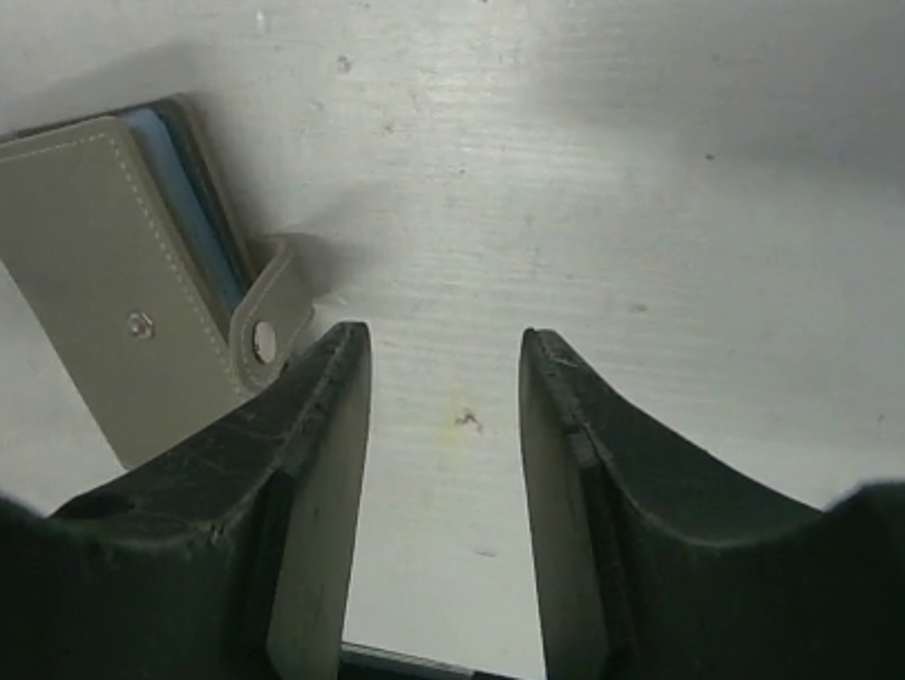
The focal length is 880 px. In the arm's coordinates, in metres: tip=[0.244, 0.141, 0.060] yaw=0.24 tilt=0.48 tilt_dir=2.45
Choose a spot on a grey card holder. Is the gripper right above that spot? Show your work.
Grey card holder: pixel (164, 345)
Where the gripper would land: (526, 191)
Offset right in the image ~ -0.089 m
Offset up in the image ~ -0.046 m
Image right, in the arm's axes = (cos(yaw), sin(yaw)) = (cos(0.24), sin(0.24)) = (0.971, 0.238)
Image up, in the arm's axes = (-sin(yaw), cos(yaw)) = (-0.238, 0.971)
Move = offset right * image right + offset up * image up = -0.089 * (0.971, 0.238) + (-0.046) * (-0.238, 0.971) = (-0.075, -0.066) m
Goal = tip + move = (0.244, 0.141) + (-0.075, -0.066) = (0.169, 0.075) m
Distance to move = sqrt((-0.075)**2 + (-0.066)**2) = 0.100 m
Lined up (within 0.02 m)? 0.100 >= 0.02, so no
